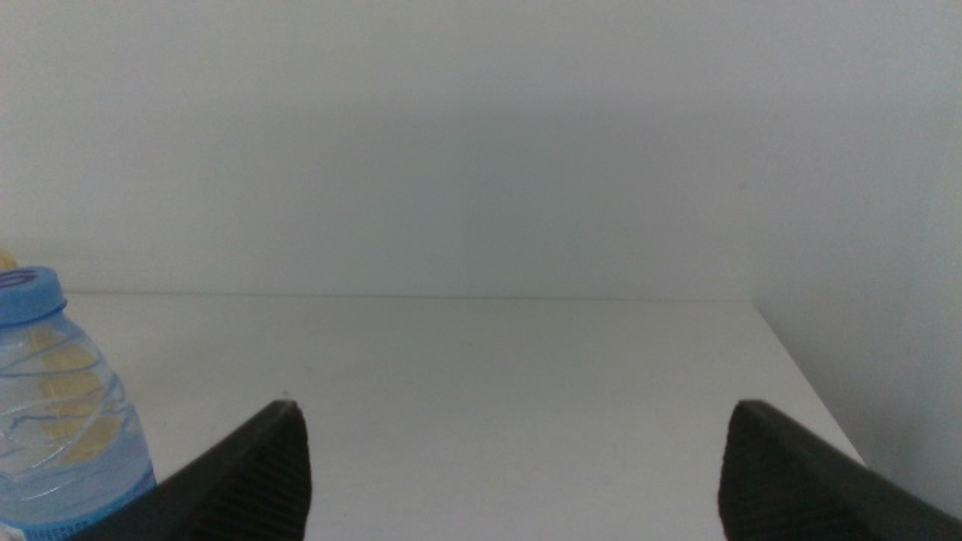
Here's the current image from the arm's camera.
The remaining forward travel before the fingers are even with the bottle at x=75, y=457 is 0.130 meters.
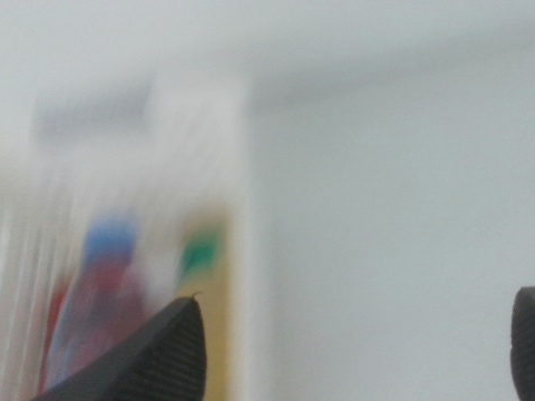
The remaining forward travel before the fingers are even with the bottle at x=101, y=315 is 0.167 meters.
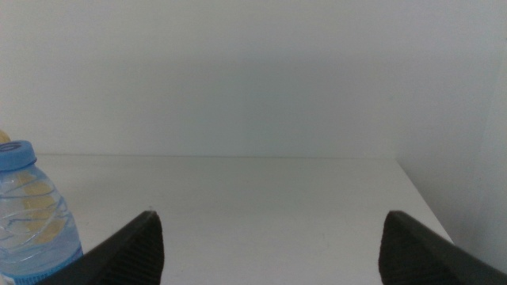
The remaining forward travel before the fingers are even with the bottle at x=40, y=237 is 0.132 meters.
